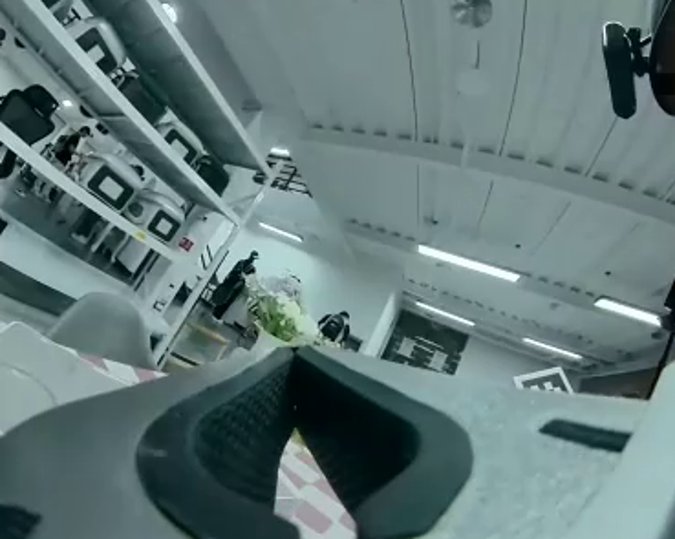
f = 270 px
Depth ordering question: pixel (434, 128) in front of pixel (158, 172) relative to the camera?

No.

Depth ordering question: pixel (388, 201) in front of pixel (498, 349) relative to the camera?

Yes.

Depth ordering question: pixel (386, 81) in front of pixel (529, 331) relative to the camera?

Yes.

What is the distance between the camera and pixel (240, 218)? No need to be exact. Reply in plain English.

It's roughly 1.8 metres from the lens.

